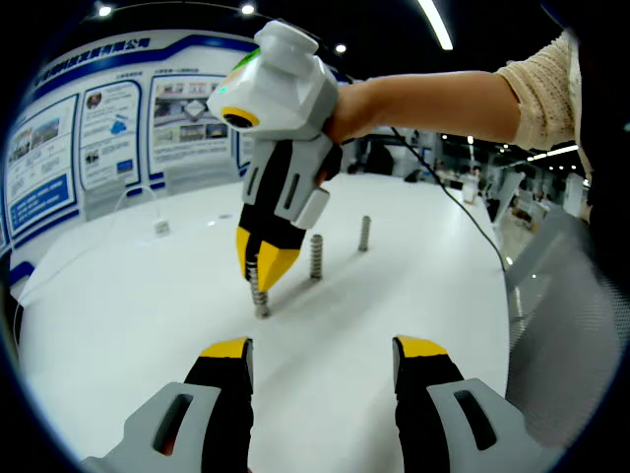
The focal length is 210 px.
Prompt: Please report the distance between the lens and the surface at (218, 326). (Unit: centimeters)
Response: 17.7

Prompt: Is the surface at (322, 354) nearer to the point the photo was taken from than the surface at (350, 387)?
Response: Nope.

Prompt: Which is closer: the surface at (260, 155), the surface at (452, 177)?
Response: surface at (260, 155)

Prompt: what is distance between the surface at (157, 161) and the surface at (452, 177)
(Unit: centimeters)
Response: 418.0

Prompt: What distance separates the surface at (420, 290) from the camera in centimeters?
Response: 24.3

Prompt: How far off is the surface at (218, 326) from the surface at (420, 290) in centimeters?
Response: 24.2

